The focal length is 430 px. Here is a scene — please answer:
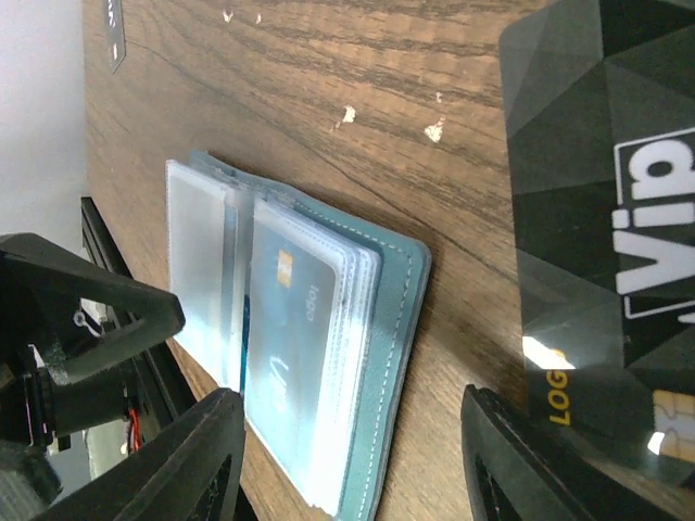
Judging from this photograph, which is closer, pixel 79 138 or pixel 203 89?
pixel 203 89

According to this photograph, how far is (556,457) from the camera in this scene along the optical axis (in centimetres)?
6.3

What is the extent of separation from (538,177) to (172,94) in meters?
0.225

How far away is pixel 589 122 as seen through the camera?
75mm

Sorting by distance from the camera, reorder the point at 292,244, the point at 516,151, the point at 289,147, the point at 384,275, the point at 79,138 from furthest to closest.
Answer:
the point at 79,138 → the point at 289,147 → the point at 292,244 → the point at 384,275 → the point at 516,151

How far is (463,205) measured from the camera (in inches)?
3.85

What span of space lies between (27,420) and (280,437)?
0.259m

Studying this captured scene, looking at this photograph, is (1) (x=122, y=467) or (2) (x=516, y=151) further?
(2) (x=516, y=151)

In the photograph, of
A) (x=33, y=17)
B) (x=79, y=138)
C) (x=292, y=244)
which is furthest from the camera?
(x=79, y=138)

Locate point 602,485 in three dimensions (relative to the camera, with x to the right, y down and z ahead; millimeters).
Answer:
(34, 30, 56)

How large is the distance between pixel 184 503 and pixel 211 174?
133 mm

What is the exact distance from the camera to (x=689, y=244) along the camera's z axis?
0.215ft

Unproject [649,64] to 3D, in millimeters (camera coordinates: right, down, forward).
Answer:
(49, -31, 67)

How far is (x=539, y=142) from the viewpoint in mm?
82

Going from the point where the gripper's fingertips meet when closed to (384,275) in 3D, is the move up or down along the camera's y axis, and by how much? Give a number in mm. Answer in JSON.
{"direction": "up", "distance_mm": 31}

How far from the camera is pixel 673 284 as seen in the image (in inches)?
2.66

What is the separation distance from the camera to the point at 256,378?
0.164 m

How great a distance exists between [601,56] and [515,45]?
1.7 cm

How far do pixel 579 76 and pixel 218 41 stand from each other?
164mm

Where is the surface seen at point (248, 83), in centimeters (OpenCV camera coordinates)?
(-3.9, -7.2, 17.1)

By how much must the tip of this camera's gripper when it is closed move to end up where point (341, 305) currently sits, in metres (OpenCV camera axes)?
(-0.003, -0.022, 0.022)

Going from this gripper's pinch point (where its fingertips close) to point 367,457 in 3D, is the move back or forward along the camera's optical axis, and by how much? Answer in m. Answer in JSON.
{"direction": "forward", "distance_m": 0.029}

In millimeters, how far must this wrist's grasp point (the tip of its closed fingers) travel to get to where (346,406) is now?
28

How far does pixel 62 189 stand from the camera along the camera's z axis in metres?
0.546

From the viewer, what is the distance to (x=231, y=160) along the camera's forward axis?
0.623ft

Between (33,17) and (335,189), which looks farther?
(33,17)

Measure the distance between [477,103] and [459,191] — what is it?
1.9cm
